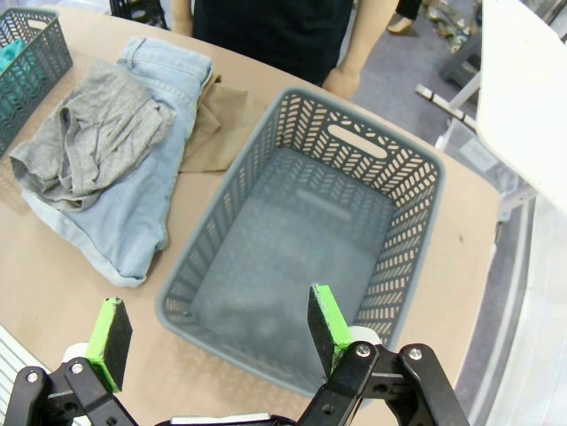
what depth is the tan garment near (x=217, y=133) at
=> 44.0 cm
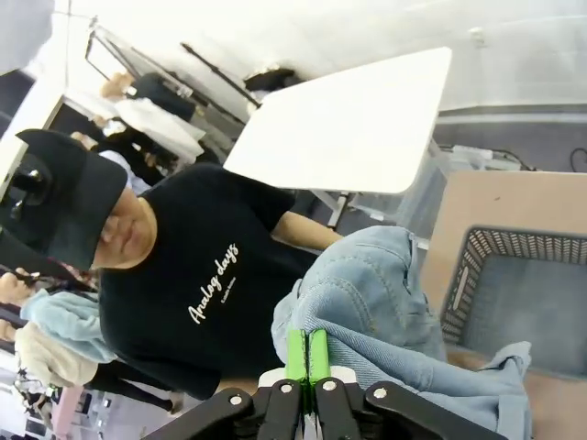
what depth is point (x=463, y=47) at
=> 97.1 cm
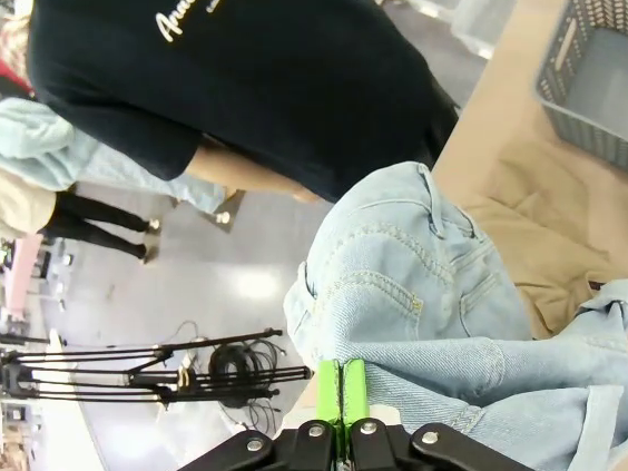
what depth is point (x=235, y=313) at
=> 186.4 cm
